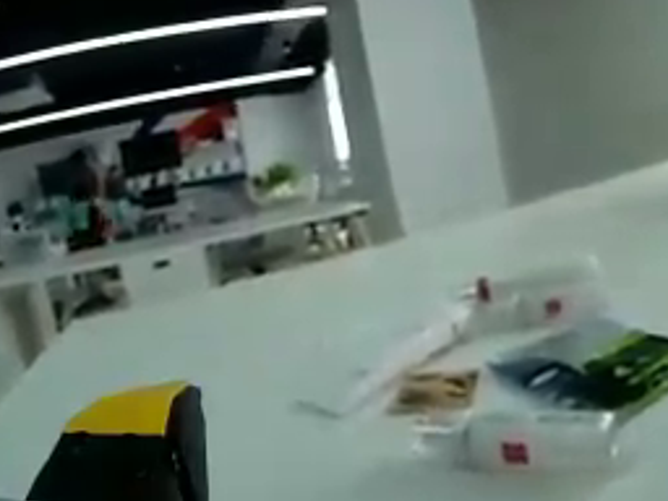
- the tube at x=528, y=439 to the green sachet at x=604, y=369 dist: 12.3 cm
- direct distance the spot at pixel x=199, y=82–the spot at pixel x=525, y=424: 522.2 cm
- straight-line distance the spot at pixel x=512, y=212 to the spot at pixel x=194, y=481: 109.0 cm
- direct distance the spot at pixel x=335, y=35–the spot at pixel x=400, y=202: 112.4 cm
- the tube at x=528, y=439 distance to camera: 28.1 cm
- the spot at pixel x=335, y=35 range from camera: 314.9 cm
